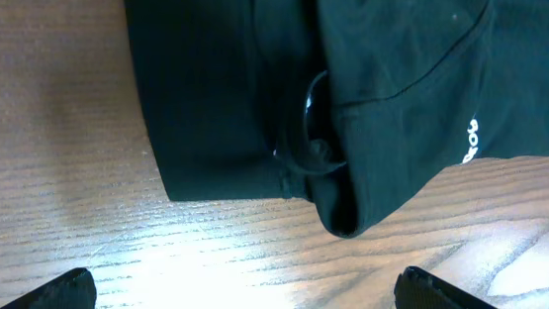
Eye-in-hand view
Gripper's leading side when heading for the white logo @ 472,130, camera view: right or left? Answer: right
Suppose the picture were reflected as in a mirror. Where would the white logo @ 472,130 sit relative to the gripper, left or right? Answer: left
Which way should the camera pan to bring the black cloth @ 440,59 to the centre of the view, left or right? Answer: right
